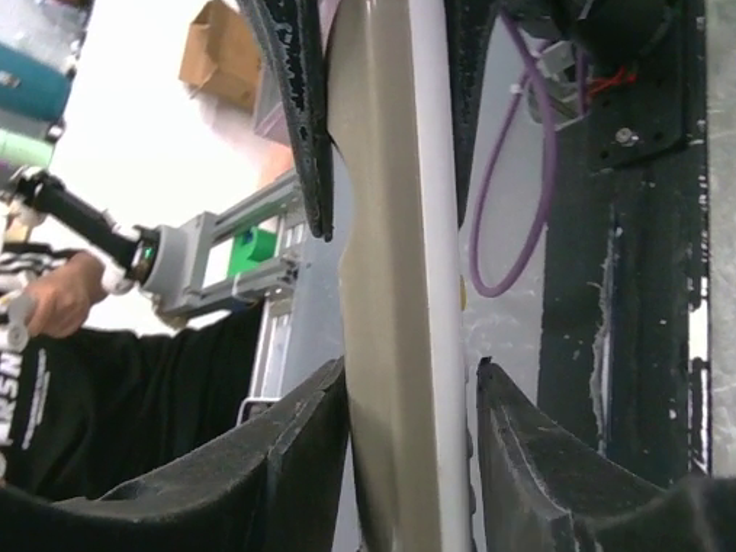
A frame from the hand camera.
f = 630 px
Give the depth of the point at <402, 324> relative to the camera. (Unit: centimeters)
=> 10.7
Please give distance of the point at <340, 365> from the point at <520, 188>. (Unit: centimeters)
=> 37.9
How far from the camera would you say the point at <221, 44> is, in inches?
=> 104.5
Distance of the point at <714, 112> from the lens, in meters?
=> 0.365
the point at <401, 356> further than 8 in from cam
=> No.
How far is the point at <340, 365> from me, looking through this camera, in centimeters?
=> 13.8
